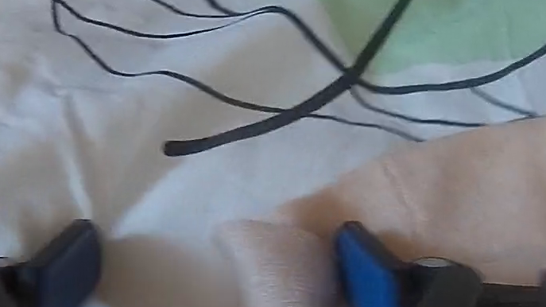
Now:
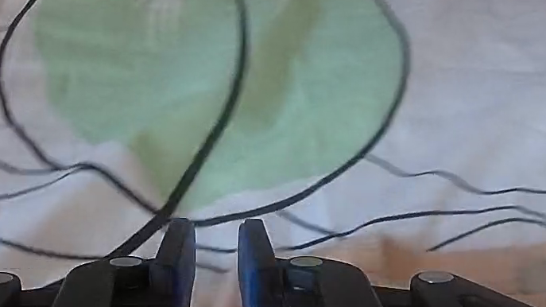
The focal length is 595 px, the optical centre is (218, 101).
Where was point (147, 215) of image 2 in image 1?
[335, 71]
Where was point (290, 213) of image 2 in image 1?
[484, 92]
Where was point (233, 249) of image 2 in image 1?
[431, 120]
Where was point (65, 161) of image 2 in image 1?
[240, 8]
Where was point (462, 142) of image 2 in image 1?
out of view
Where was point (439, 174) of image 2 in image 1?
out of view
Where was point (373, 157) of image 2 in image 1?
out of view
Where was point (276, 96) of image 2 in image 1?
out of view
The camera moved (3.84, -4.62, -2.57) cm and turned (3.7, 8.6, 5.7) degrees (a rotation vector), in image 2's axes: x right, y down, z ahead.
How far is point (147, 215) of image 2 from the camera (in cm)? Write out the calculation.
Same point in image 1: (335, 71)
Lens distortion: small
Without the rotation = (335, 71) rotated by (-3.7, -8.6, -5.7) degrees = (243, 103)
Disparity in y = 103 - 215 = -112 px
Pixels from centre = 103 - 101 = 2 px
Depth = (focal length * move down - pixels from centre * move ahead) / disparity = (595 * (-4.62) - 2 * (-2.57)) / (-112) = (-2748.9 - (-5.14)) / (-112) = -2743.76 / (-112) = 24.5 cm
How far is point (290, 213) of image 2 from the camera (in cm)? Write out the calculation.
Same point in image 1: (484, 92)
Lens distortion: too large to triangulate
Depth by eye: about 24.8 cm
